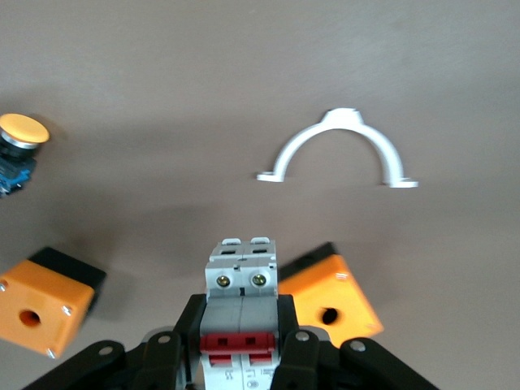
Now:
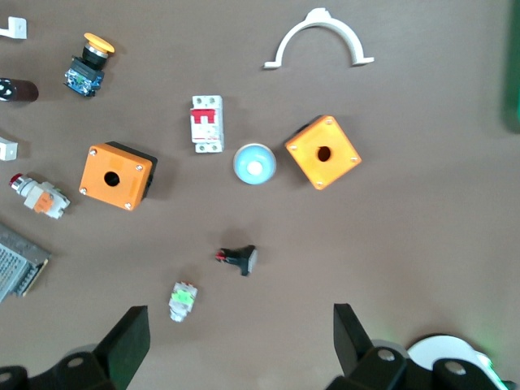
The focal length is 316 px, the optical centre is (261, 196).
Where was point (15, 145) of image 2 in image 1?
out of view
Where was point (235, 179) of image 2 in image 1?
hidden
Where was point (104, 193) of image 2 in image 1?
[18, 335]
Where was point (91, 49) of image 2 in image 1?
[9, 139]
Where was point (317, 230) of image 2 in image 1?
hidden
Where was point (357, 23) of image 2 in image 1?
[398, 128]
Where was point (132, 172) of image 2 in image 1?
[57, 313]
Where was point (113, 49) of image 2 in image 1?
[46, 137]
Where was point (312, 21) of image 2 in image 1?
[332, 126]
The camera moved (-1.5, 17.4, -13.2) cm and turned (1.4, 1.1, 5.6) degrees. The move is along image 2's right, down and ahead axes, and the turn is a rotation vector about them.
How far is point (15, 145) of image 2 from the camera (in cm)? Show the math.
In image 1: out of view, so can't triangulate
Estimated depth: about 47.3 cm
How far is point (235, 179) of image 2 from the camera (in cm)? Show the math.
In image 1: hidden, so can't triangulate
Estimated depth: about 50.1 cm
